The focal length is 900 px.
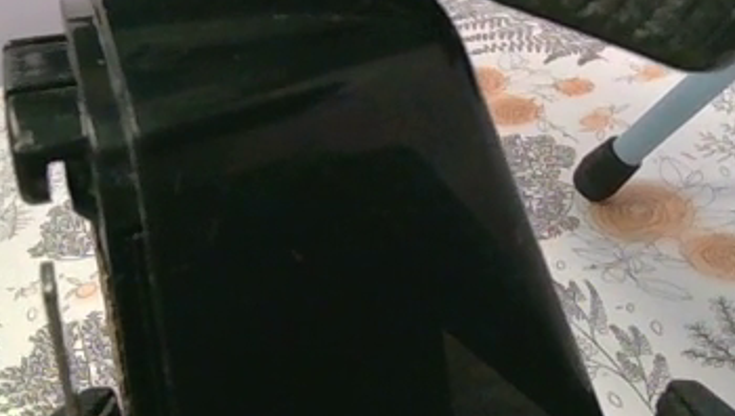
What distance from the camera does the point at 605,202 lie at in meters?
0.378

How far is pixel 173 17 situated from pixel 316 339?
3.1cm

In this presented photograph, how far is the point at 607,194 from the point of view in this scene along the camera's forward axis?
1.226ft

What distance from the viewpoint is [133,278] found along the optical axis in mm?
78

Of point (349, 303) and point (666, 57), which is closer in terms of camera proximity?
point (666, 57)

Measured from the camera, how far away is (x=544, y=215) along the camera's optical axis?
1.236 ft

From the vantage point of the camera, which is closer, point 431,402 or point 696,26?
point 696,26

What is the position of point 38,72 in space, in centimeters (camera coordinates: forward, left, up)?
(8.3, 3.0, 1.3)

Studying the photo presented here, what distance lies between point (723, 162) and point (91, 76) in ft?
1.173

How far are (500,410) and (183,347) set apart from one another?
0.029 metres

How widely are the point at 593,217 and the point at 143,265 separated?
313 millimetres

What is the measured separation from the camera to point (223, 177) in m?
0.078

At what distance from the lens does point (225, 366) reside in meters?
0.079

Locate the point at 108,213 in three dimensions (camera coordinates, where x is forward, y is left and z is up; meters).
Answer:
(0.077, 0.022, 0.000)

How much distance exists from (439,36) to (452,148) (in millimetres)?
10

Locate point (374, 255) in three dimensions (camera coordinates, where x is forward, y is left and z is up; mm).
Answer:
(81, -1, -4)

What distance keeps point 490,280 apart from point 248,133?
2.6 cm

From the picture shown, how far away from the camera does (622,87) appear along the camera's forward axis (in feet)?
1.506

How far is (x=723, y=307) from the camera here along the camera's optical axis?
1.039ft

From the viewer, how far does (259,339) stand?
7.9 cm
